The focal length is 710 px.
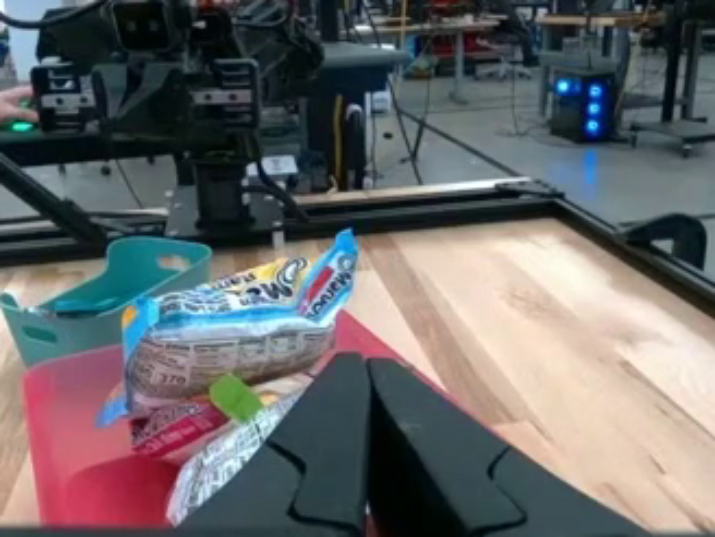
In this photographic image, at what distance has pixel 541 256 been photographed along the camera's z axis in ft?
2.301

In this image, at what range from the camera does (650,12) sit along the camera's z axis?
4.642 m

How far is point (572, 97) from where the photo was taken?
5.015 metres

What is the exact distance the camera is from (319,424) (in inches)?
3.11

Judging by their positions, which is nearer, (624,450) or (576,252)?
(624,450)

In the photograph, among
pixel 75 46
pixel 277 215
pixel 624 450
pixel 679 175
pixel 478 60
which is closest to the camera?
pixel 624 450

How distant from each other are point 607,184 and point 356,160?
274.6 cm

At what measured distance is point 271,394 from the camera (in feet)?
1.032

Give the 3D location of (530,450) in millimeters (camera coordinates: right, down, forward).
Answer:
(97, 103, 410)

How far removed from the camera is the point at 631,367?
493 mm

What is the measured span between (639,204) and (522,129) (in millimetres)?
1869

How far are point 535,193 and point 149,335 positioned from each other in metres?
0.623

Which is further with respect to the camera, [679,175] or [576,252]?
[679,175]

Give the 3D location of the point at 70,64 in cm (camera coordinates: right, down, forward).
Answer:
(-22.9, -16.2, 54.8)

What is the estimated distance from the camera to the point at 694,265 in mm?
680

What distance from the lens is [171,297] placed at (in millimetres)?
321

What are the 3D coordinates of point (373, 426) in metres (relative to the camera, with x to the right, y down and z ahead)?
(0.002, 0.019, 0.085)

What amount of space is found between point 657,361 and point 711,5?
15.050ft

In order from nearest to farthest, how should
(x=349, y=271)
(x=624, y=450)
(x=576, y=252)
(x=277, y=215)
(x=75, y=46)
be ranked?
(x=349, y=271) < (x=624, y=450) < (x=75, y=46) < (x=576, y=252) < (x=277, y=215)

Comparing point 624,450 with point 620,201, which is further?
point 620,201

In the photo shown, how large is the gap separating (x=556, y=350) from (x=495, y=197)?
361 millimetres

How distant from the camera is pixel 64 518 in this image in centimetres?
35.1

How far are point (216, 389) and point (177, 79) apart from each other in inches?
12.60
